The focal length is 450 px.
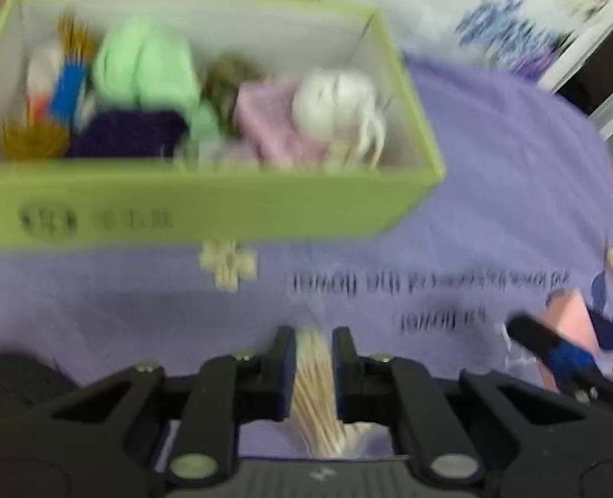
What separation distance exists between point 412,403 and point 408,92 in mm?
245

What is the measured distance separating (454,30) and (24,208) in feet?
1.299

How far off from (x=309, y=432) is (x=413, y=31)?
0.359 m

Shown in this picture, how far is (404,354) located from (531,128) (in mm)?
310

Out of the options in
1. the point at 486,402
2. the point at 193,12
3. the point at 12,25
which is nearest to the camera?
the point at 486,402

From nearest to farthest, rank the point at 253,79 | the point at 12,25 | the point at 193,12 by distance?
1. the point at 12,25
2. the point at 193,12
3. the point at 253,79

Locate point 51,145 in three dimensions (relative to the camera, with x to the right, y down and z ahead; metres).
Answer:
(-0.149, -0.058, 0.223)

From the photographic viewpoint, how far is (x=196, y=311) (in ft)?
0.889

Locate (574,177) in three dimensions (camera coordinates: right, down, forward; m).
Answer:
(0.305, -0.079, 0.436)

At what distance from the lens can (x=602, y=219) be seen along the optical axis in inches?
16.53

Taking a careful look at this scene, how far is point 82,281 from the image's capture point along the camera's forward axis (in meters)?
0.252

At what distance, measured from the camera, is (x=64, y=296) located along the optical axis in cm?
24.4

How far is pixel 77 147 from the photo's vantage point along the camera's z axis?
0.657 feet

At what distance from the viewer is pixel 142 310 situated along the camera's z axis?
0.259 meters

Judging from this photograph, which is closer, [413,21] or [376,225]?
[376,225]

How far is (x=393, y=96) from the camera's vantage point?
0.294 meters

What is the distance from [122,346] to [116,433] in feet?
0.647

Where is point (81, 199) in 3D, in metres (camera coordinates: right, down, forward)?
(-0.116, -0.024, 0.207)

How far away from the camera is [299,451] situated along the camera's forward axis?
0.253m

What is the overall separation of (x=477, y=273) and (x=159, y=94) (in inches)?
10.91

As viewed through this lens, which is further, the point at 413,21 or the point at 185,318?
the point at 413,21

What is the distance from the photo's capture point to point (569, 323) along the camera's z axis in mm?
214
